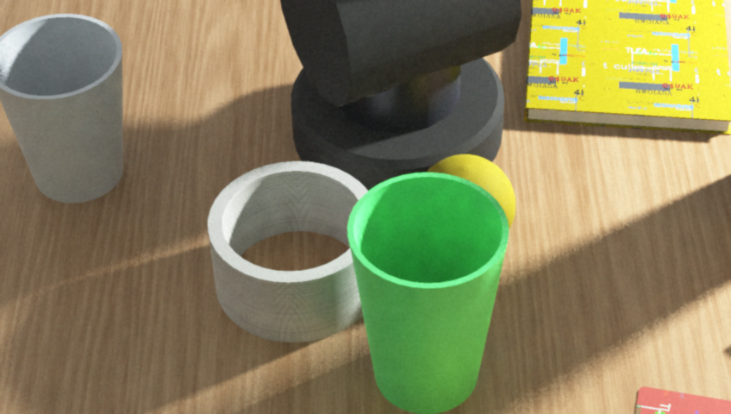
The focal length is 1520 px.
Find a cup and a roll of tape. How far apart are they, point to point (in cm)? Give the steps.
Cup: pixel (69, 124), depth ≈ 84.6 cm
Roll of tape: pixel (273, 213), depth ≈ 86.5 cm
Offset across the image ≈ 12.3 cm
Depth offset = 86.5 - 84.6 = 1.9 cm
Distance = √(offset across the image² + depth offset²) = √(12.3² + 1.9²) = 12.4 cm
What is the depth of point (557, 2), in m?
1.008
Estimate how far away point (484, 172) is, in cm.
83.2
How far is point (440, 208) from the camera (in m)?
0.763
